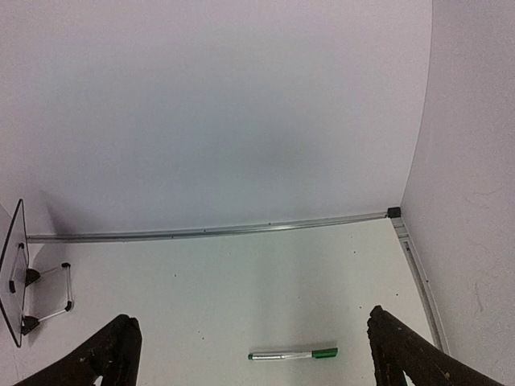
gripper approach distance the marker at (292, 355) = 6.6 inches
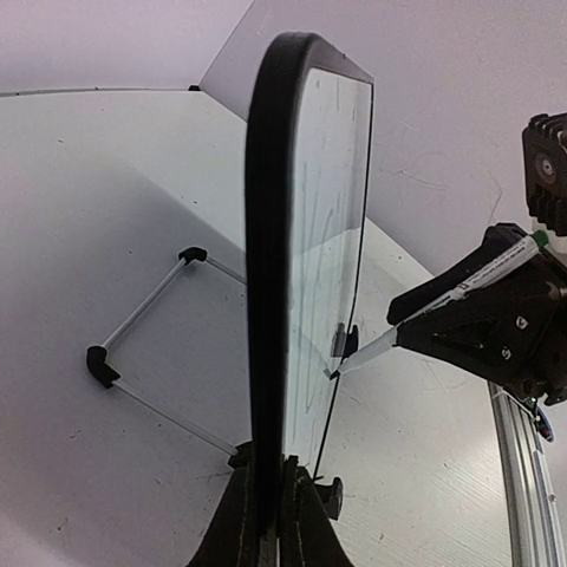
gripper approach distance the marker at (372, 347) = 4.0 inches
